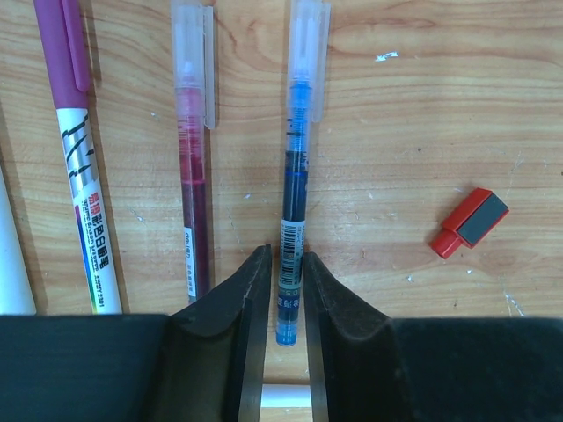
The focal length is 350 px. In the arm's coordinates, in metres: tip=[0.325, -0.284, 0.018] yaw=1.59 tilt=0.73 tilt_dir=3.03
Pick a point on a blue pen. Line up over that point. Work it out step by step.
Blue pen: pixel (295, 176)
Going straight down, the gripper lands at: (285, 256)
Error right in the picture: about 0.003 m
Error up in the picture: about 0.036 m
Picture right, in the arm's axes = (cos(yaw), sin(yaw)) = (cos(1.59), sin(1.59)) = (-0.019, 1.000)
Picture up, in the arm's axes = (-sin(yaw), cos(yaw)) = (-1.000, -0.019)
Move = error right * picture right + error up * picture up = 0.003 * (-0.019, 1.000) + 0.036 * (-1.000, -0.019) = (-0.036, 0.002) m
Target = tip + move = (0.325, -0.284) + (-0.036, 0.002) = (0.289, -0.282) m
Distance to move = sqrt((-0.036)^2 + 0.002^2) = 0.036 m
Lined up before the move (within 0.02 m)? 0.036 >= 0.02, so no
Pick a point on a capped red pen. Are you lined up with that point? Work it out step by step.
Capped red pen: pixel (193, 193)
Going straight down, the gripper lands at: (285, 256)
Error right in the picture: about -0.037 m
Error up in the picture: about 0.029 m
Picture right, in the arm's axes = (cos(yaw), sin(yaw)) = (cos(1.59), sin(1.59)) = (-0.019, 1.000)
Picture up, in the arm's axes = (-sin(yaw), cos(yaw)) = (-1.000, -0.019)
Move = error right * picture right + error up * picture up = -0.037 * (-0.019, 1.000) + 0.029 * (-1.000, -0.019) = (-0.028, -0.038) m
Target = tip + move = (0.325, -0.284) + (-0.028, -0.038) = (0.297, -0.322) m
Distance to move = sqrt((-0.028)^2 + (-0.038)^2) = 0.047 m
Lined up (within 0.02 m)? 0.047 >= 0.02, so no
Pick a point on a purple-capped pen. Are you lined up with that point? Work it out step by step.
Purple-capped pen: pixel (79, 176)
Going straight down, the gripper lands at: (285, 256)
Error right in the picture: about -0.079 m
Error up in the picture: about 0.035 m
Picture right, in the arm's axes = (cos(yaw), sin(yaw)) = (cos(1.59), sin(1.59)) = (-0.019, 1.000)
Picture up, in the arm's axes = (-sin(yaw), cos(yaw)) = (-1.000, -0.019)
Move = error right * picture right + error up * picture up = -0.079 * (-0.019, 1.000) + 0.035 * (-1.000, -0.019) = (-0.033, -0.080) m
Target = tip + move = (0.325, -0.284) + (-0.033, -0.080) = (0.292, -0.364) m
Distance to move = sqrt((-0.033)^2 + (-0.080)^2) = 0.087 m
Lined up (within 0.02 m)? 0.087 >= 0.02, so no
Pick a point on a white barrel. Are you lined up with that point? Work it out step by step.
White barrel: pixel (284, 396)
Going straight down, the gripper lands at: (285, 256)
Error right in the picture: about 0.001 m
Error up in the picture: about -0.067 m
Picture right, in the arm's axes = (cos(yaw), sin(yaw)) = (cos(1.59), sin(1.59)) = (-0.019, 1.000)
Picture up, in the arm's axes = (-sin(yaw), cos(yaw)) = (-1.000, -0.019)
Move = error right * picture right + error up * picture up = 0.001 * (-0.019, 1.000) + (-0.067) * (-1.000, -0.019) = (0.067, 0.002) m
Target = tip + move = (0.325, -0.284) + (0.067, 0.002) = (0.392, -0.282) m
Distance to move = sqrt(0.067^2 + 0.002^2) = 0.067 m
Lined up (within 0.02 m)? 0.067 >= 0.02, so no
